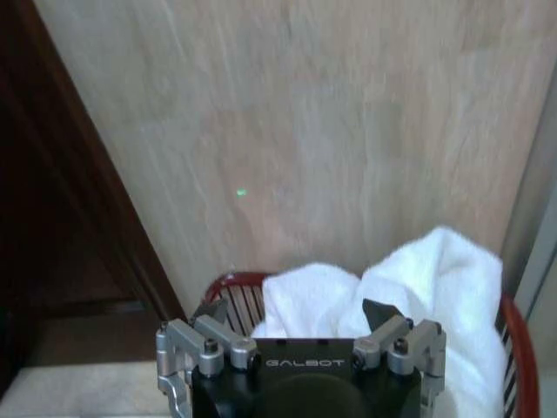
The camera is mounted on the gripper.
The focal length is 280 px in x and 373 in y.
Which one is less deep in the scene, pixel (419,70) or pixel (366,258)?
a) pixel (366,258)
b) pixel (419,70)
b) pixel (419,70)
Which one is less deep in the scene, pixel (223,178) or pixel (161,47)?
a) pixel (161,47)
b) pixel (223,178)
a) pixel (161,47)
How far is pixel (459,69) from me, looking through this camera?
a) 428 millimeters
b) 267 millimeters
b) 267 millimeters
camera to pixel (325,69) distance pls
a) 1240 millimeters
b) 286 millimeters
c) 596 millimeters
b) 286 millimeters
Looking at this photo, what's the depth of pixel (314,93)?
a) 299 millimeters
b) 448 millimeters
a) 299 millimeters
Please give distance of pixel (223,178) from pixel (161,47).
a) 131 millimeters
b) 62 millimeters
a) 131 millimeters
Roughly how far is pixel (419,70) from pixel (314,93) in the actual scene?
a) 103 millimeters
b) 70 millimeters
a) 103 millimeters
